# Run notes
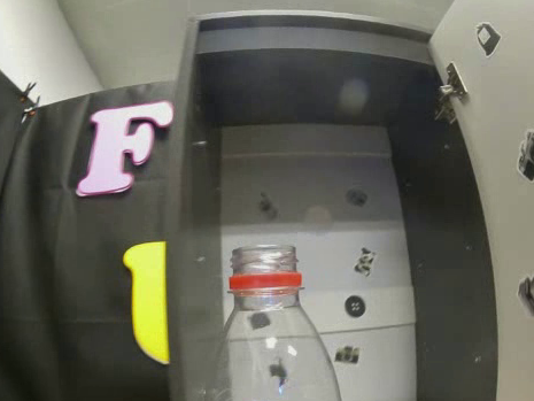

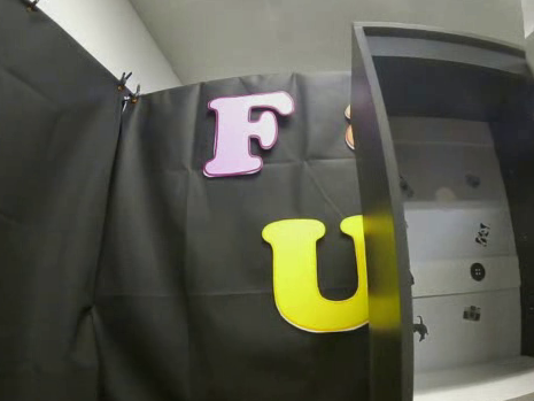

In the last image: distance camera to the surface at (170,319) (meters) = 0.88
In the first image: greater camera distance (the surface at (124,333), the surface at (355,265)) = surface at (124,333)
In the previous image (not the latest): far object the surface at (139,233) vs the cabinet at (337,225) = surface at (139,233)
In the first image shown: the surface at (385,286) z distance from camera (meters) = 0.60
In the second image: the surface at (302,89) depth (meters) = 1.15
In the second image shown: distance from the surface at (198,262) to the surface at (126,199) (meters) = 0.34
